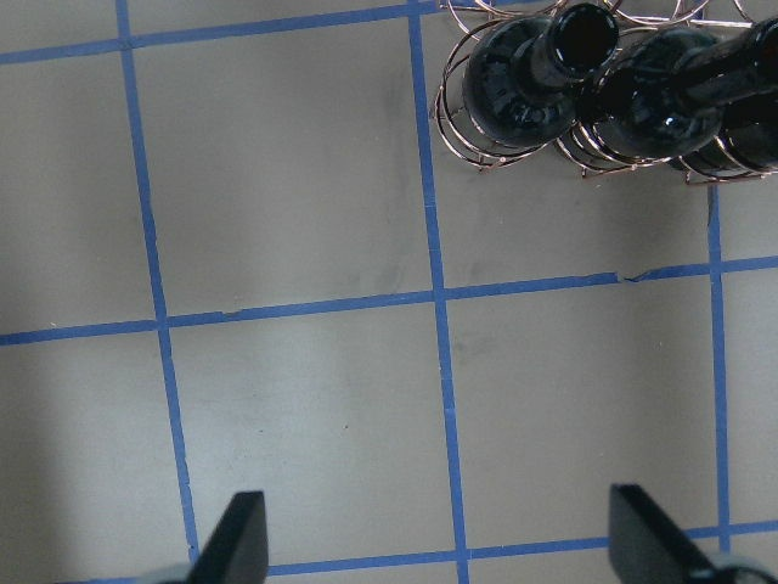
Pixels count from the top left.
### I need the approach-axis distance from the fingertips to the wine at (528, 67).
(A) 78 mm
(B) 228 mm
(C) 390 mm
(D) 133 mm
D

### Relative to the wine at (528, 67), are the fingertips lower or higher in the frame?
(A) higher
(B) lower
B

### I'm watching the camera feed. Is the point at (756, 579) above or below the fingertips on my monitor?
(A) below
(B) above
A

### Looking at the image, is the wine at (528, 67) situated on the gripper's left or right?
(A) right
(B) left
A

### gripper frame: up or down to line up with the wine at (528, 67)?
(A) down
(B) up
B

